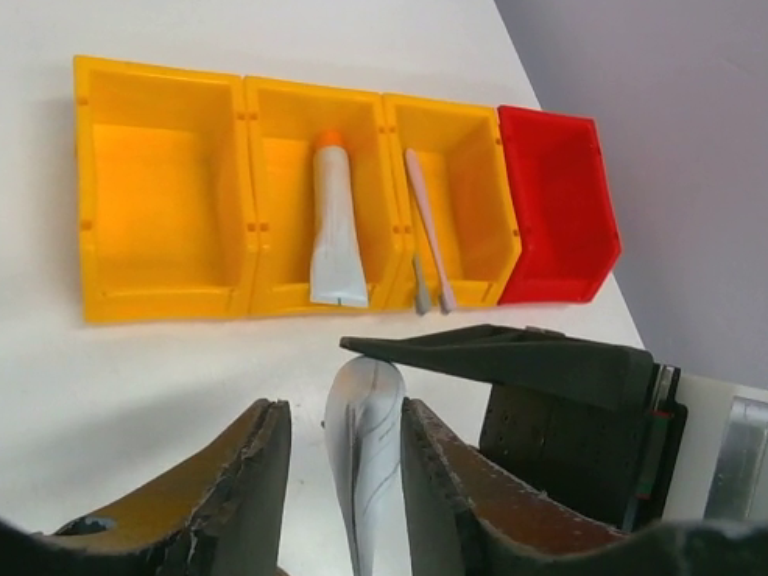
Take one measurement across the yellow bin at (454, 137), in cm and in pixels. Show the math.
True size ≈ 18.4 cm
Opposite edges: (436, 101), (475, 305)
Size in the image = √((475 - 436)² + (305 - 101)²) = 208 px
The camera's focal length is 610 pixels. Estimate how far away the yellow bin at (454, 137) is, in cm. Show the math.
Depth = focal length × true size / size in the image = 610 × 18.4 / 208 = 54.0 cm
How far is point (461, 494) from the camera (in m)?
0.087
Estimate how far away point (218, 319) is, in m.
0.501
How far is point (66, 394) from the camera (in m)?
0.446
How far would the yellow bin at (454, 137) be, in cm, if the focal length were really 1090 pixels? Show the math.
Depth = focal length × true size / size in the image = 1090 × 18.4 / 208 = 96.4 cm
